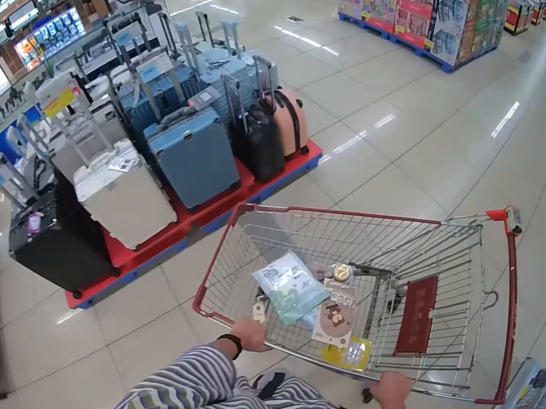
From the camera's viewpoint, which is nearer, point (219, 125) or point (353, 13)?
point (219, 125)

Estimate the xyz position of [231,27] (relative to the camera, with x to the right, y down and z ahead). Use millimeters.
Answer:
(-228, -1029, 1393)

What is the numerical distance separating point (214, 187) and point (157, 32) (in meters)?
2.488

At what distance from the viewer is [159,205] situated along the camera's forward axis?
131.0 centimetres

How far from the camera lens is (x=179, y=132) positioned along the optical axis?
3.788ft

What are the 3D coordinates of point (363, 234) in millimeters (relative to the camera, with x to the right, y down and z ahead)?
(308, 102, 922)

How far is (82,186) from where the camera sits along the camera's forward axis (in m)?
1.024

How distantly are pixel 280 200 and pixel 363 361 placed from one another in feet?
3.761

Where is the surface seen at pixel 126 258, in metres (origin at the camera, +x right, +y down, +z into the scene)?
(-0.853, 0.319, 1.469)

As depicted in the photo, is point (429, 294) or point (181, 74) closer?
point (429, 294)

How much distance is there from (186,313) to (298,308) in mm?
889

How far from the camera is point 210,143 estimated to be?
4.034ft

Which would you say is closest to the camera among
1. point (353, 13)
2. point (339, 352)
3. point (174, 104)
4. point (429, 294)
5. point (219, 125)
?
point (429, 294)

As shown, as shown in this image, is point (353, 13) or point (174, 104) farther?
point (353, 13)

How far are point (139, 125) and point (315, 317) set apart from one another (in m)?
1.147

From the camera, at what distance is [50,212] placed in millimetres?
1049

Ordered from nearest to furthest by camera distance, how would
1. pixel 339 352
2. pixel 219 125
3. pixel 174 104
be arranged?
pixel 339 352 → pixel 219 125 → pixel 174 104

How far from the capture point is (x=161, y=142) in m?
1.142

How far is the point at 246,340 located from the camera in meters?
0.654

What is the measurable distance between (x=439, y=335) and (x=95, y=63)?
3.610 meters

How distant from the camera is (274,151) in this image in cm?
169.6

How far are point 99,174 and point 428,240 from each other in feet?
4.311

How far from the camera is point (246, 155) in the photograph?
1.636 meters
